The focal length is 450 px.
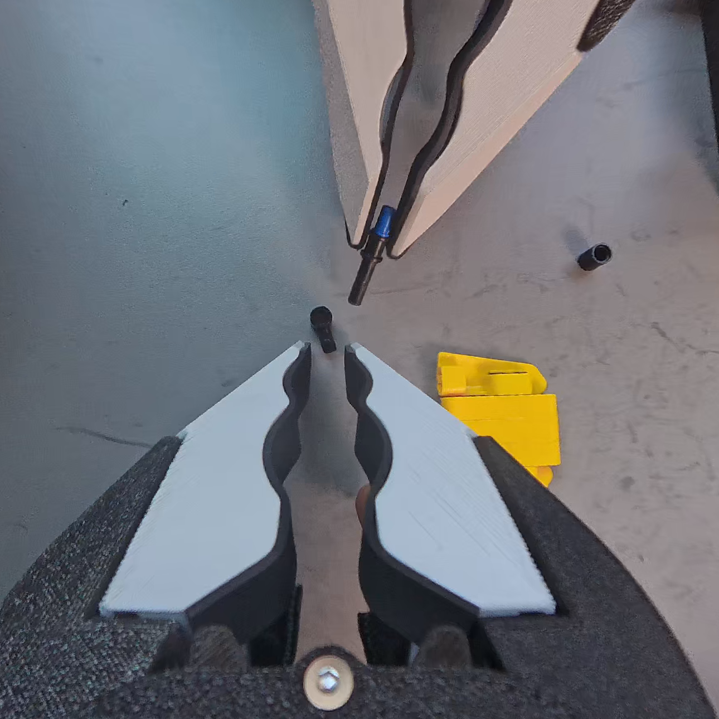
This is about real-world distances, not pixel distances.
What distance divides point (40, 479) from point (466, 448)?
13.9 cm

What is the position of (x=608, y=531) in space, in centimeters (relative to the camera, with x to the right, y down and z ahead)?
(8.6, 6.2, 15.8)

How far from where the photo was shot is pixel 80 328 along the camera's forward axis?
0.15 meters

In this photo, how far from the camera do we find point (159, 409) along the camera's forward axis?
0.486ft

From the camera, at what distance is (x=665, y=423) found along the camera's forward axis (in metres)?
0.17

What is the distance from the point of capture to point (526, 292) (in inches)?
6.58

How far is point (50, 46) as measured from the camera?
0.529ft

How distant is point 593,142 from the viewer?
177 millimetres

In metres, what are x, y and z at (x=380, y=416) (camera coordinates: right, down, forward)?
(0.004, 0.014, 0.101)

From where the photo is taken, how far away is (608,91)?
0.593ft

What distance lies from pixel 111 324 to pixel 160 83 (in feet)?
0.29

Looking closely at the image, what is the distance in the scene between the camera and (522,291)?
0.17 metres

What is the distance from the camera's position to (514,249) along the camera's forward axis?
0.554 ft

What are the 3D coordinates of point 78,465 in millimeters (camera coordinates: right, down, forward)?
(-94, 37, 143)
